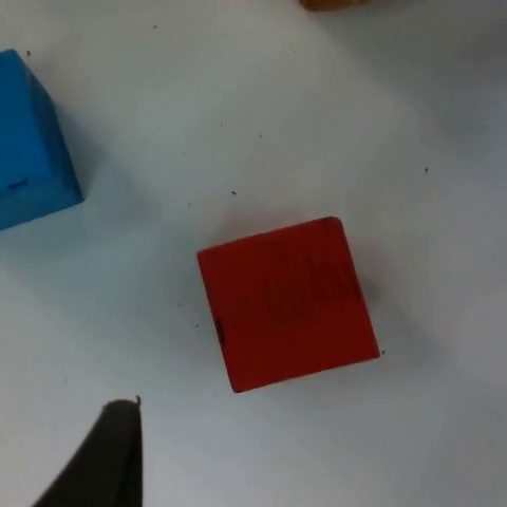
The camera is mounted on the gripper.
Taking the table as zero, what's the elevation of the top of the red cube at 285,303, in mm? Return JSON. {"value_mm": 49}
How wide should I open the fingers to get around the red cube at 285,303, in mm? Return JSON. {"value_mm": 49}
